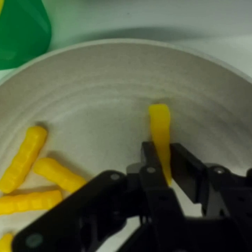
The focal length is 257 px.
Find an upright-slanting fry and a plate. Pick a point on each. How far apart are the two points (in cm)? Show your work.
Upright-slanting fry: pixel (23, 159), depth ≈ 17.9 cm
Plate: pixel (107, 66), depth ≈ 16.4 cm
Offset across the image ≈ 8.5 cm
Depth offset = 17.9 - 16.4 = 1.5 cm
Straight-line distance = √(offset across the image² + depth offset²) = √(8.5² + 1.5²) = 8.6 cm
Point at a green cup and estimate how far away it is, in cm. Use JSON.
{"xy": [26, 45], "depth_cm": 14.8}
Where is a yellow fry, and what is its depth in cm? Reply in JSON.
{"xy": [159, 120], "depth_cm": 16.9}
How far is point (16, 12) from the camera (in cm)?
12.2
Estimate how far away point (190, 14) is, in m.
0.172
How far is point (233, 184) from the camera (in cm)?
11.0
